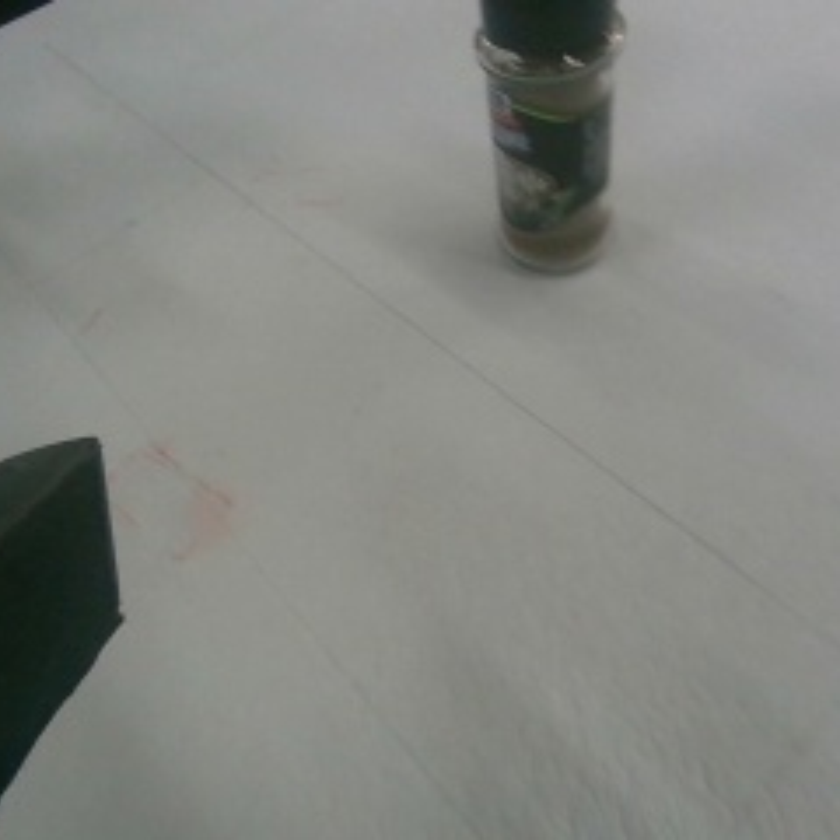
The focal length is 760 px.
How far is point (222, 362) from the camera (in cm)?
27.0
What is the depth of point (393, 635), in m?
0.202
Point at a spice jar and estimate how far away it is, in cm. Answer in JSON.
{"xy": [551, 43], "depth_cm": 20.0}
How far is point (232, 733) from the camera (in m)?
0.195
